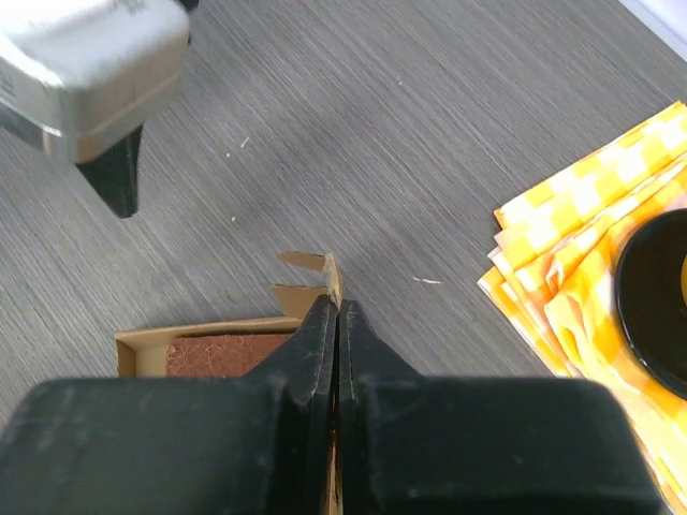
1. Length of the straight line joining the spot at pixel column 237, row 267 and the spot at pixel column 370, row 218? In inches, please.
approx 4.4 inches
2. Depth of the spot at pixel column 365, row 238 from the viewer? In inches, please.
It's 13.1 inches away.
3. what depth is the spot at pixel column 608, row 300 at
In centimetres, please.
The camera is 30.7 centimetres from the spot at pixel column 608, row 300.
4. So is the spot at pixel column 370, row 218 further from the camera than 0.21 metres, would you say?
yes
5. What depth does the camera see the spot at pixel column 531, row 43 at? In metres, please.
About 0.378 metres.
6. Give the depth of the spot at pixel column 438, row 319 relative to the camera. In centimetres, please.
Around 32.0 centimetres.
